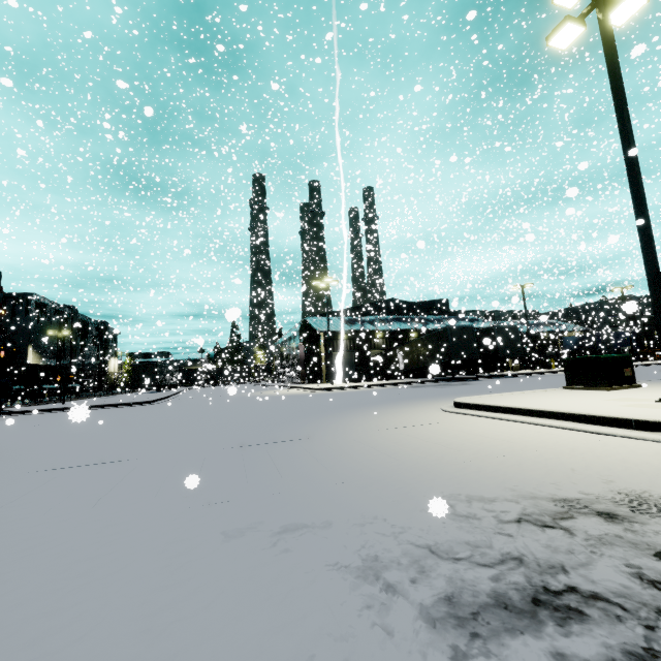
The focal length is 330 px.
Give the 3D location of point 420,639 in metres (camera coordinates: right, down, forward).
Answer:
(0.44, 1.49, 1.60)

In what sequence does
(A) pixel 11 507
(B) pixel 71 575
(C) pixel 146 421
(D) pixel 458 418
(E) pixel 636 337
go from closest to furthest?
(B) pixel 71 575 → (A) pixel 11 507 → (D) pixel 458 418 → (C) pixel 146 421 → (E) pixel 636 337

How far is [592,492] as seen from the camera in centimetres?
323

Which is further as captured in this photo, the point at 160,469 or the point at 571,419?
the point at 571,419

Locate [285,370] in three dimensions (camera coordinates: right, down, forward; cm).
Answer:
(-748, 662, 5500)

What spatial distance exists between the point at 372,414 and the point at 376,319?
103ft

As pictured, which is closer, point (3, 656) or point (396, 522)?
point (3, 656)

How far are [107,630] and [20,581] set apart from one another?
109 centimetres

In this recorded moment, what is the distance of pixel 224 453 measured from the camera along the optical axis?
589cm

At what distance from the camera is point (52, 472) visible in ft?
17.5

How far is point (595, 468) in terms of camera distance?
3900mm

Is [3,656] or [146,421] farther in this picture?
[146,421]

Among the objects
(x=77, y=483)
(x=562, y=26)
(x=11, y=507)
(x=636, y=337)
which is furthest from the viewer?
(x=636, y=337)

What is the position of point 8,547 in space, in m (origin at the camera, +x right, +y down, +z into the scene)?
(-2.75, 1.86, 2.83)

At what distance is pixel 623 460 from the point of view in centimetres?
417

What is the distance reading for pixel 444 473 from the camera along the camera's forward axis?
4.07 m

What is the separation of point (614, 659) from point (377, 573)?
117cm

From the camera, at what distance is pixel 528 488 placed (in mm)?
3416

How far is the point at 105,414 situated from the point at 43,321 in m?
52.0

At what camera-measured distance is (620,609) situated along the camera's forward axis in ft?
5.61

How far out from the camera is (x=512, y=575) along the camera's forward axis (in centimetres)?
202

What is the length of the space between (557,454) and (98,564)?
5.30 m

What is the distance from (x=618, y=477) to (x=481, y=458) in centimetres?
147
